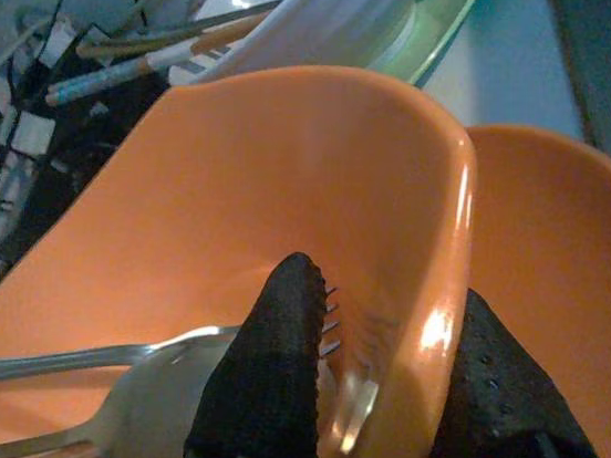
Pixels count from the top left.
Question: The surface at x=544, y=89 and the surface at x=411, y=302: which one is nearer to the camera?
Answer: The surface at x=411, y=302

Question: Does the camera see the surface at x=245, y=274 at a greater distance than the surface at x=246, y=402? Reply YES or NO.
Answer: YES

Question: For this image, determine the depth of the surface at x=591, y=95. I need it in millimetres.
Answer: 136 mm

